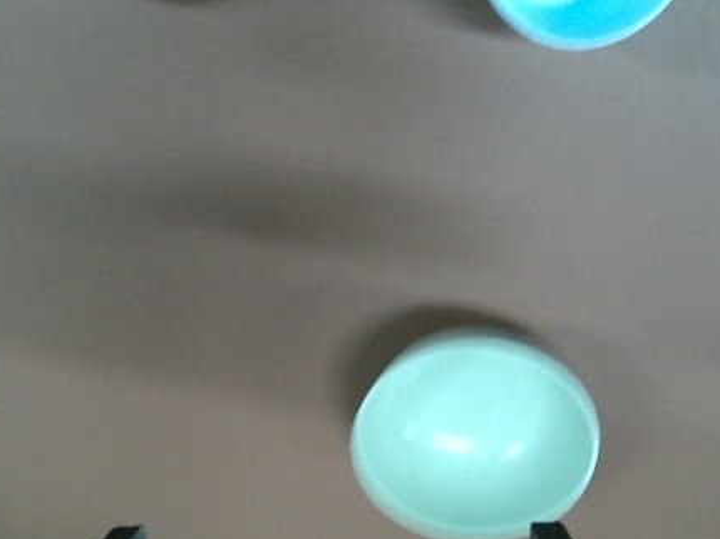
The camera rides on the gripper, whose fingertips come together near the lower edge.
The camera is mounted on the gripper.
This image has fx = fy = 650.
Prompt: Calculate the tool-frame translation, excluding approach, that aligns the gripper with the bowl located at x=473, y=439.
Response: 6.8 cm right, 5.7 cm down.

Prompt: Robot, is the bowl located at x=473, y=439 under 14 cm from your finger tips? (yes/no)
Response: No.

